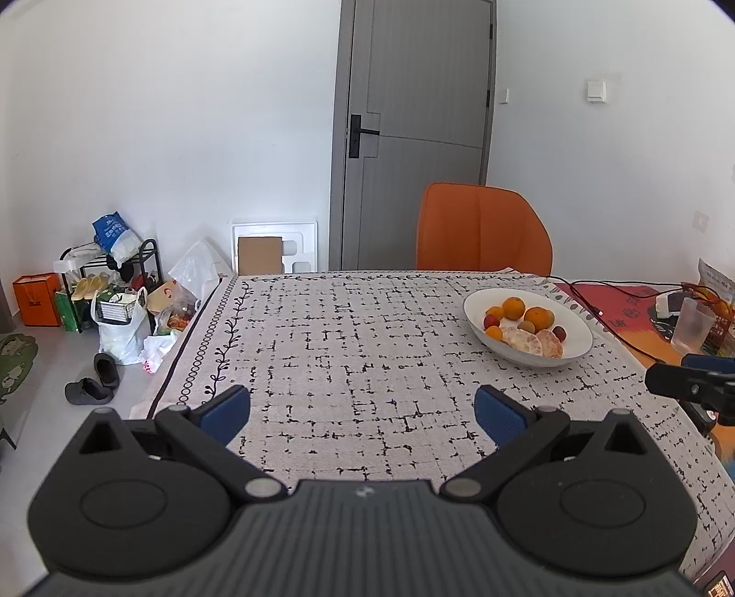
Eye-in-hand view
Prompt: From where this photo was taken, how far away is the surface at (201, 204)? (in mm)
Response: The surface at (201, 204) sits about 1644 mm away.

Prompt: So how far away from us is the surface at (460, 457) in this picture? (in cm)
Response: It's 28.7 cm away.

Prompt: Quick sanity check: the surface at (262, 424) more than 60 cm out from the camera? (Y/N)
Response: N.

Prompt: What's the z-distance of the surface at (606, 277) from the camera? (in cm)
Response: Maybe 102.1 cm.

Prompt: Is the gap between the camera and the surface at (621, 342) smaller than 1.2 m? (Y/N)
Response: Y.

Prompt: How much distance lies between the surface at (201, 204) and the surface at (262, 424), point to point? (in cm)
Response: That's roughly 168.7 cm.

